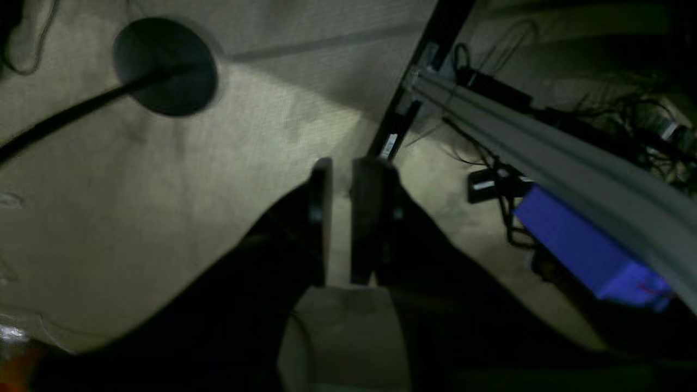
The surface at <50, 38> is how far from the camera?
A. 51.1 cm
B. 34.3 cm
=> B. 34.3 cm
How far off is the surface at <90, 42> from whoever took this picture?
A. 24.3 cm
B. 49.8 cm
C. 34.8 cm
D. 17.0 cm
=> C. 34.8 cm
